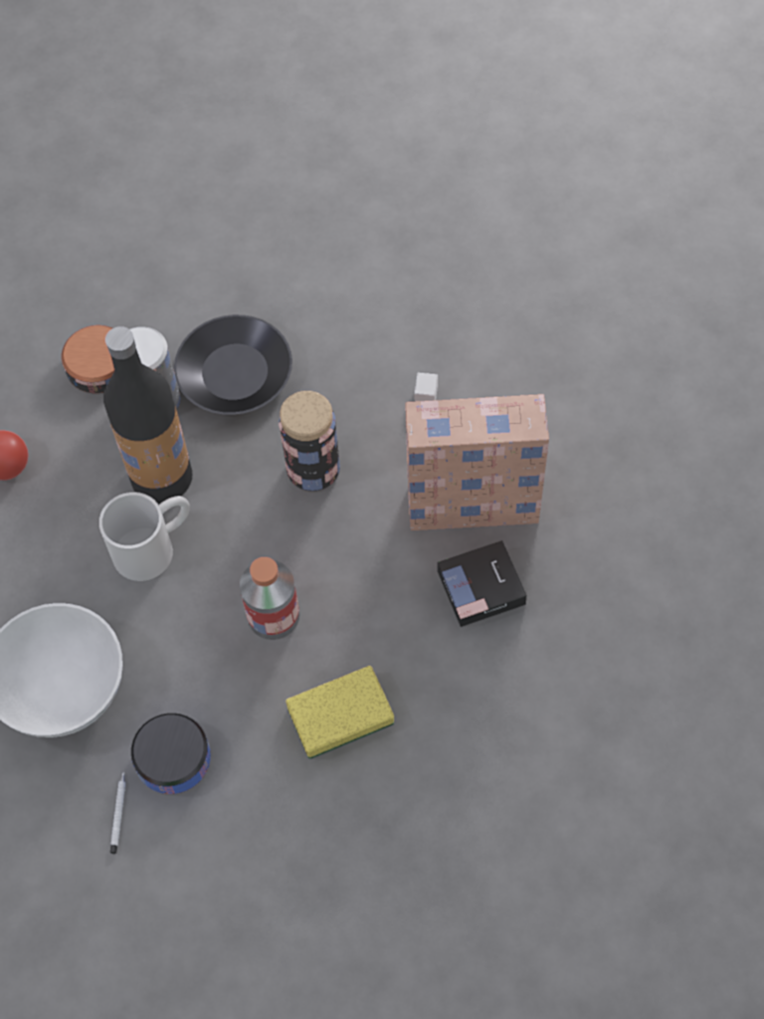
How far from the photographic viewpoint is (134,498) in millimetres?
1882

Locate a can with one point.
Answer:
[170,753]

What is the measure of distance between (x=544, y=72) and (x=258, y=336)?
1.923 feet

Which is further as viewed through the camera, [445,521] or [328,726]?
[445,521]

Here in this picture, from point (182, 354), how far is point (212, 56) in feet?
1.691

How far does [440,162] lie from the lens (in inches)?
86.61

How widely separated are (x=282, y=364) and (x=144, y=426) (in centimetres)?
28.3

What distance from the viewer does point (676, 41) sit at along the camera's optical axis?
90.13 inches

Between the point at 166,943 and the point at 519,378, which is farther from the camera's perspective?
the point at 519,378

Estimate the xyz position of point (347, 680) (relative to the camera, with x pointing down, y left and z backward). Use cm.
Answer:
(19.2, 3.9, -182.6)

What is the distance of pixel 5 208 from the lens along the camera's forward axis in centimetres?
218.4

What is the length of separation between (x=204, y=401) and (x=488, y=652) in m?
0.478

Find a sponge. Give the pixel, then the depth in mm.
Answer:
(339, 712), 1809 mm

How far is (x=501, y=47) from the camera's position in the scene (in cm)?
229.3

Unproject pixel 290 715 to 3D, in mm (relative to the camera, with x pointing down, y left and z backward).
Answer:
(231, 102, -1824)

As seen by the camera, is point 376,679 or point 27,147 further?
point 27,147

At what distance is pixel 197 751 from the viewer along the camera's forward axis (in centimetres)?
178.2

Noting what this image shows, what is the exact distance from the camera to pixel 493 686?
1846 mm

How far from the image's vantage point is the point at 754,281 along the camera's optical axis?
6.873 feet
